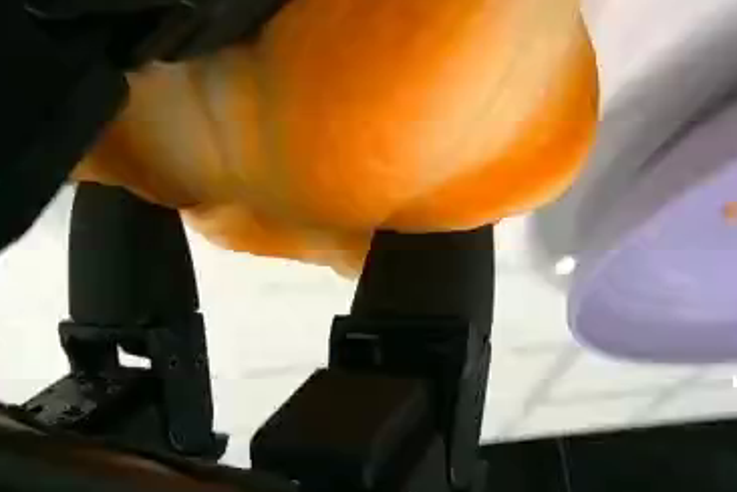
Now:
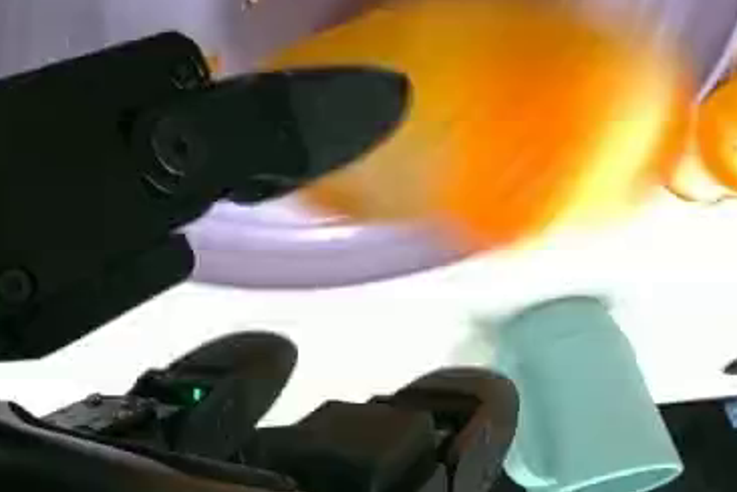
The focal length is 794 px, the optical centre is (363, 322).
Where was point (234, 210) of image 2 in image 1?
[702, 300]
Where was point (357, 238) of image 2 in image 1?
out of view
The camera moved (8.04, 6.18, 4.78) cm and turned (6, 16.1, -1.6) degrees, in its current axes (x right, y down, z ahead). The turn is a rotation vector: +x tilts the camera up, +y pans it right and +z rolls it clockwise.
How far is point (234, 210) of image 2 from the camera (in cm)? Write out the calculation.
Same point in image 1: (702, 300)
Lens distortion: small
Corrected for the turn = (702, 300) rotated by (-6, -16.1, 1.6) degrees = (461, 388)
Parallax in x = 461 − 234 = 227 px
Pixels from centre = 461 − 363 = 98 px
Depth = (focal length × move right − pixels from centre × move ahead) ÷ parallax = (794 × 8.04 − 98 × 4.78) ÷ 227 = (6383.76 − 468.44) ÷ 227 = 5915.32 ÷ 227 = 26.1 cm
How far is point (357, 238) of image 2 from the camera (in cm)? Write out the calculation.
Same point in image 1: out of view, so can't triangulate
Depth ≈ 28.2 cm
